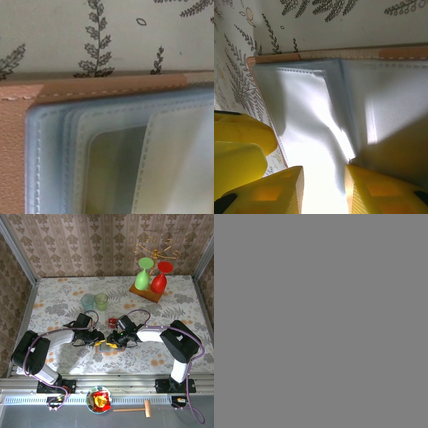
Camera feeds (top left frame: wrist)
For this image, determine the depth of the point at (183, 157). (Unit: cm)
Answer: 10.7 cm
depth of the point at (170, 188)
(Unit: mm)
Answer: 109 mm
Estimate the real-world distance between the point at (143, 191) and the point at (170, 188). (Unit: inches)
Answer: 0.4 in
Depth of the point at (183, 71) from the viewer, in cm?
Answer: 10.4 cm
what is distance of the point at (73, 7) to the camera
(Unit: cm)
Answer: 8.2 cm
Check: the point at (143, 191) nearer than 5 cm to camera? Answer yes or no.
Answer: No
